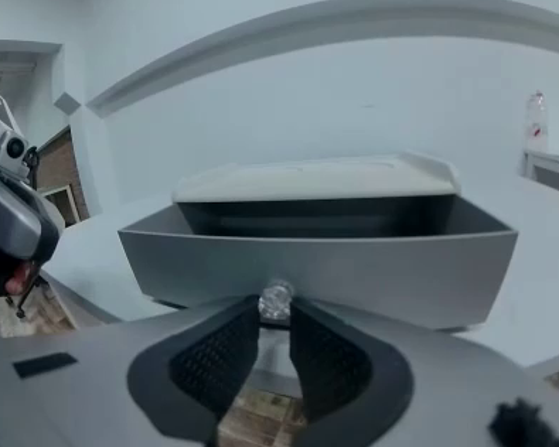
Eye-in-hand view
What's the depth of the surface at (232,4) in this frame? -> approx. 716 mm
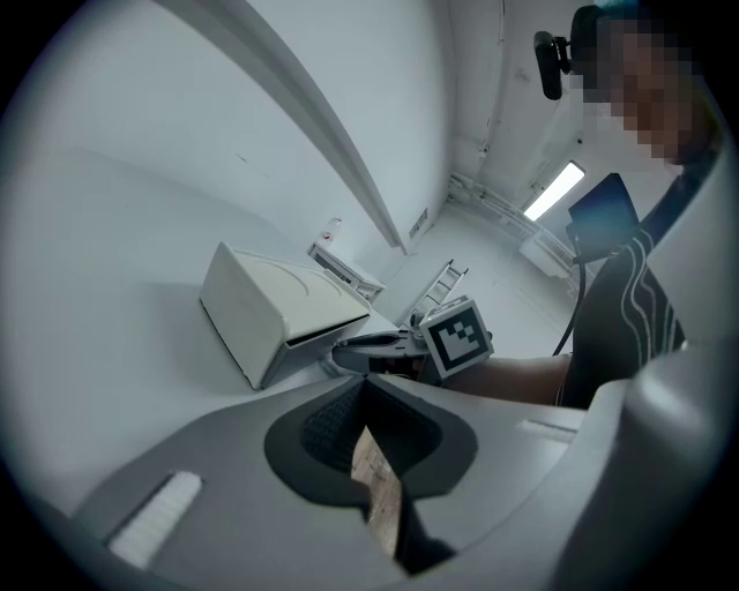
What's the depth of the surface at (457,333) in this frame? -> approx. 163 mm
